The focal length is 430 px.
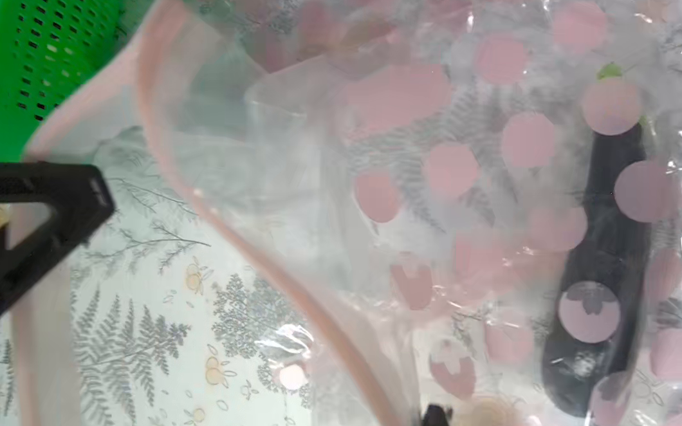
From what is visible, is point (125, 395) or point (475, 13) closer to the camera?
point (475, 13)

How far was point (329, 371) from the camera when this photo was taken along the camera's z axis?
0.909ft

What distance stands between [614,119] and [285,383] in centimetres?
25.0

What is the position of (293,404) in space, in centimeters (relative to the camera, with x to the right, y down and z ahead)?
(-2.6, 11.0, 28.4)

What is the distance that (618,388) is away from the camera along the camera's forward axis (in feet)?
0.68

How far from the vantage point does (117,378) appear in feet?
1.09

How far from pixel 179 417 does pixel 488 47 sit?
0.984 ft

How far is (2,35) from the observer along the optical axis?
0.27 metres

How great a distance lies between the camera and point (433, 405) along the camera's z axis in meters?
0.09

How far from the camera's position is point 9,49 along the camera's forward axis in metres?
0.27

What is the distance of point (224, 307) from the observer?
31.0cm

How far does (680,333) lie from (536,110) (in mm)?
137

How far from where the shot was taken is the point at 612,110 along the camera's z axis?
0.23 m

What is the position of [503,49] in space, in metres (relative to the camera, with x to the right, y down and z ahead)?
(0.104, -0.097, 0.256)

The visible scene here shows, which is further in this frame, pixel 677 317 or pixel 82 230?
pixel 677 317

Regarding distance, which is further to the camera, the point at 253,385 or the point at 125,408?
the point at 125,408

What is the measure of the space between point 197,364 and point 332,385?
0.313 feet
